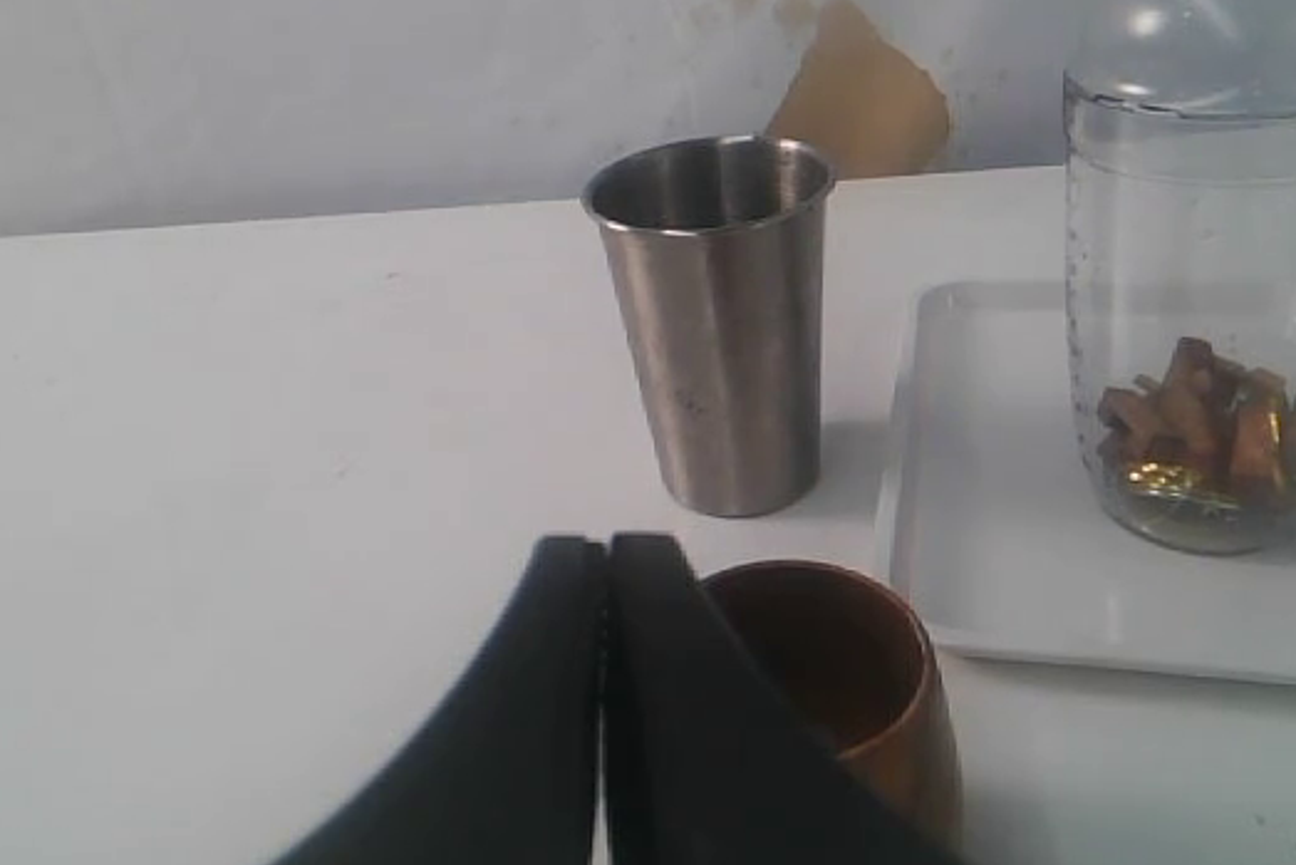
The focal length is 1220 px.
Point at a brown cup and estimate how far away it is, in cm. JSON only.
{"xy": [848, 690], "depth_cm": 29.3}
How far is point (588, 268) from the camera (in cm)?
64.7
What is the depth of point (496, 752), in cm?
7.7
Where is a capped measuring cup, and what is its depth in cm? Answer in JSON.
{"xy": [1212, 306], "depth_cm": 34.4}
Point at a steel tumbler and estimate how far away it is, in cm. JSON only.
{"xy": [717, 335], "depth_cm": 38.5}
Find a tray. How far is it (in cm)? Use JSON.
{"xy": [980, 529], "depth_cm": 40.9}
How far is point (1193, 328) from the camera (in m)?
0.349
